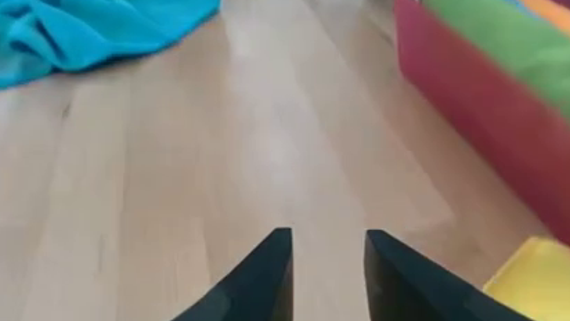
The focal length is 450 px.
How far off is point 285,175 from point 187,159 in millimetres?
72

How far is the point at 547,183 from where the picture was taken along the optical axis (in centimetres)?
23.5

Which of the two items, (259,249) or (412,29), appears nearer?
(259,249)

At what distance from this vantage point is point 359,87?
14.35 inches

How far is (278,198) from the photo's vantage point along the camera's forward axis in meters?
0.28

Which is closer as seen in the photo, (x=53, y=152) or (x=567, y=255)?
(x=567, y=255)

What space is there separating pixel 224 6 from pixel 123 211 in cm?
31.8

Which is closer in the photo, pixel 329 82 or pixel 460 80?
pixel 460 80

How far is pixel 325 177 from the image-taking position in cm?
28.6

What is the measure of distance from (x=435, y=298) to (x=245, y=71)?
350 mm

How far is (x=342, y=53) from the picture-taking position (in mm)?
412

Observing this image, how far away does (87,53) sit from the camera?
1.364ft

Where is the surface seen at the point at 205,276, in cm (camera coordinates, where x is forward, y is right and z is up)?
(23.5, -4.2, -6.1)

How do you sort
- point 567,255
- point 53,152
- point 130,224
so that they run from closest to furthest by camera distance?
point 567,255 → point 130,224 → point 53,152

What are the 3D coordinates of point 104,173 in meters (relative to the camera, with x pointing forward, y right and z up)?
(0.309, -0.123, -0.009)

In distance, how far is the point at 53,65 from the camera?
0.43 m

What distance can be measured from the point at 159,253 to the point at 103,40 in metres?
0.25

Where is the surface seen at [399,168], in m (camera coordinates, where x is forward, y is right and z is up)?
(0.287, 0.073, -0.005)

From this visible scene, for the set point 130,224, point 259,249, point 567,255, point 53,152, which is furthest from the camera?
point 53,152

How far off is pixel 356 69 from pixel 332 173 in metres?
0.13

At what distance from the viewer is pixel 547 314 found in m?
0.19

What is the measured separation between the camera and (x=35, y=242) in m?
0.27

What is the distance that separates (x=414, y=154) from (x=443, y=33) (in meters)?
0.08
